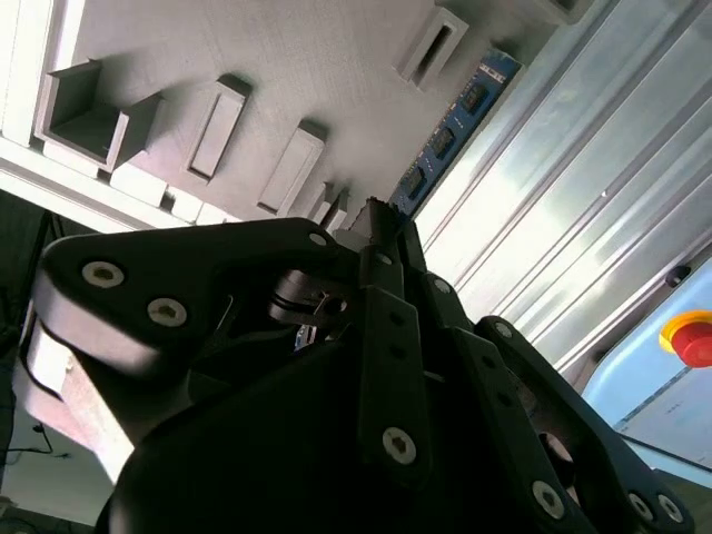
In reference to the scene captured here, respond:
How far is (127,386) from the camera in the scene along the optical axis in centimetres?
7.1

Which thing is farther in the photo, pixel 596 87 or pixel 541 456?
pixel 596 87

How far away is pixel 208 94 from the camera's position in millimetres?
227

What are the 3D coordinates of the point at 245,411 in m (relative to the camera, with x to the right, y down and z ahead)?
(-0.017, 0.023, 0.068)

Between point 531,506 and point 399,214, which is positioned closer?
point 531,506

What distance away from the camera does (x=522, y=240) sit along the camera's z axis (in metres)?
0.291

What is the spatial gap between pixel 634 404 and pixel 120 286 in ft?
1.226

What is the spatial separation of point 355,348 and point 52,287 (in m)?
0.053

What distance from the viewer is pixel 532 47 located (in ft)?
0.732

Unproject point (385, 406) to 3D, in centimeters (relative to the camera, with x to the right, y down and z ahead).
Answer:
(0.5, 2.4, 7.2)

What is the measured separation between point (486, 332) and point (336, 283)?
0.148ft

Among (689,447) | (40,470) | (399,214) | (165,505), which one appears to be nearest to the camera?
(165,505)

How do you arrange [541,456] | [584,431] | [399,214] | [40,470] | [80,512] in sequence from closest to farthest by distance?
[541,456] < [584,431] < [399,214] < [40,470] < [80,512]

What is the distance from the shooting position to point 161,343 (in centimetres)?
6.9

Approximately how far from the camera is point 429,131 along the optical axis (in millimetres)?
247

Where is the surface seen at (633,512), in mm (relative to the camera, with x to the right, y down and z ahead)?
(51, 46, 80)

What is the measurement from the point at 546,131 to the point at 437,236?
0.291 feet

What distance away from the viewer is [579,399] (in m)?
0.107

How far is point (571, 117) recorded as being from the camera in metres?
0.248

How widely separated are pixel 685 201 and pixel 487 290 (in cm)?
13.4

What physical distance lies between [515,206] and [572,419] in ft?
0.646

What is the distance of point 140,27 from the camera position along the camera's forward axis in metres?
0.219
